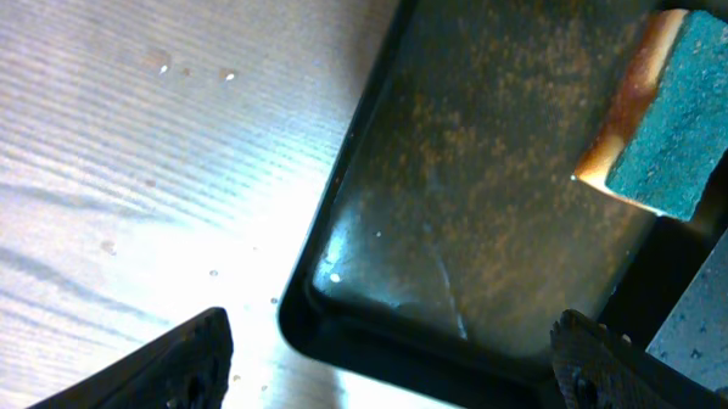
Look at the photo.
shift to point the jaws at the green sponge located at 721,73:
right 5.9 inches, then up 1.6 inches
sensor-to-green sponge located at 721,73 distance:
7.1 inches
